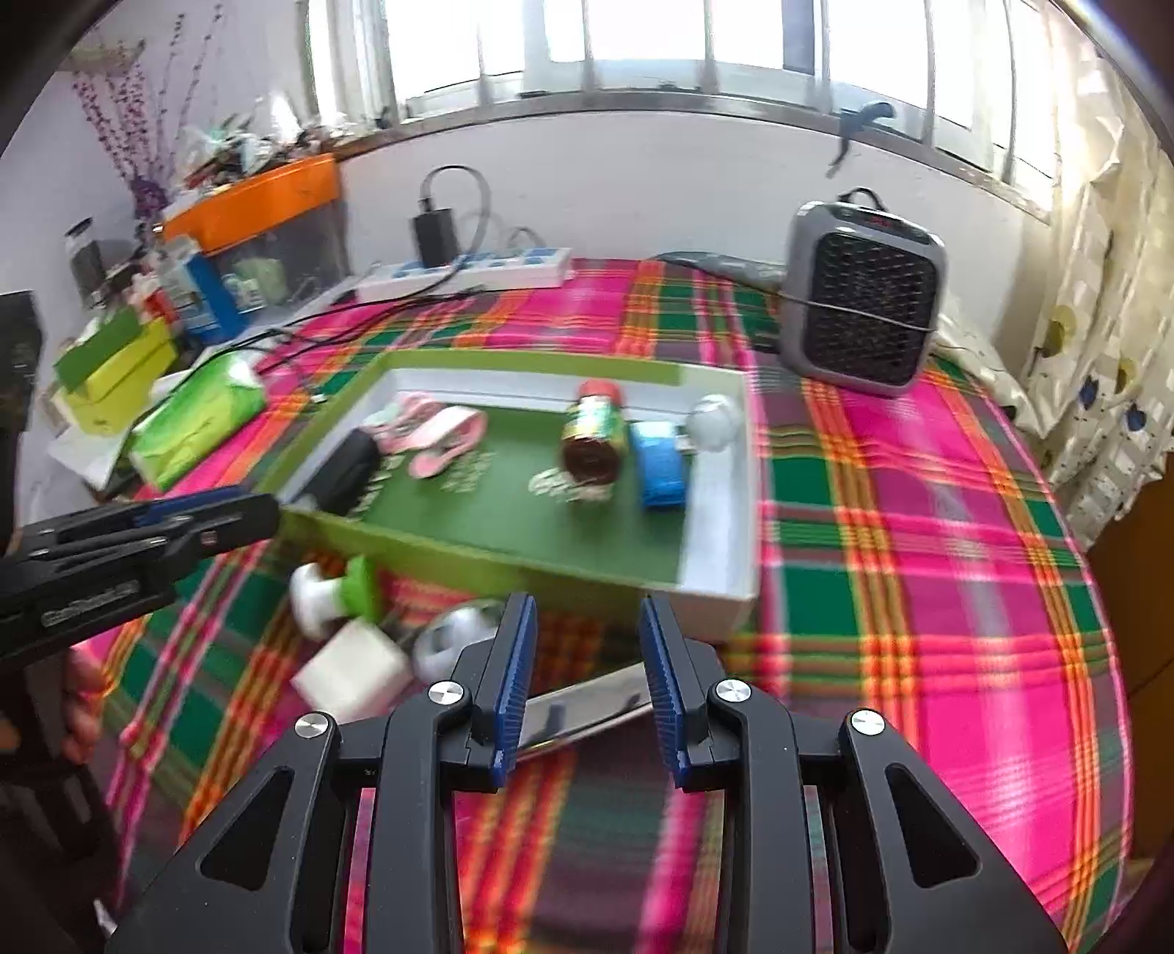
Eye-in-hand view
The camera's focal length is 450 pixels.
> If the white-and-green knob and the red cap near (601, 390) traded places in a tray, with the red cap near (601, 390) moving to where the white-and-green knob is, which way in the image would the red cap near (601, 390) move, right or left?
(A) right
(B) left
(B) left
> If a loop walks image rows from top to bottom, which of the red cap near (601, 390) or the white cube near (353, 672) does it hit first?
(A) the red cap
(B) the white cube
(A) the red cap
> If you subtract the horizontal image position of the red cap near (601, 390) from that of the white-and-green knob, measured from the left edge, is the result positive?
(A) yes
(B) no
(B) no
> Is more or less of the white cube near (353, 672) found on the photo's left half than on its right half?
(A) less
(B) more
(B) more
